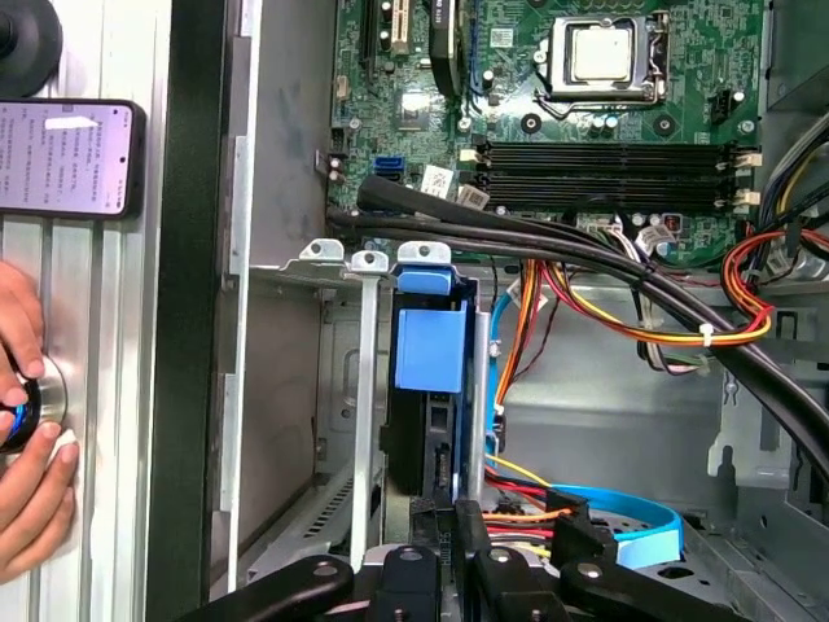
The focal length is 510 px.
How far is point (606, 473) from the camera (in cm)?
31.1
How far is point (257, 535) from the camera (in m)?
0.218
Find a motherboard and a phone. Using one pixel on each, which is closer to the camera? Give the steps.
Motherboard: at (588, 113), depth: about 29.6 cm
Phone: at (70, 152), depth: about 34.5 cm
Compare the depths: 29.6 < 34.5
Closer to the camera: motherboard
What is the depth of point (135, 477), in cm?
35.2
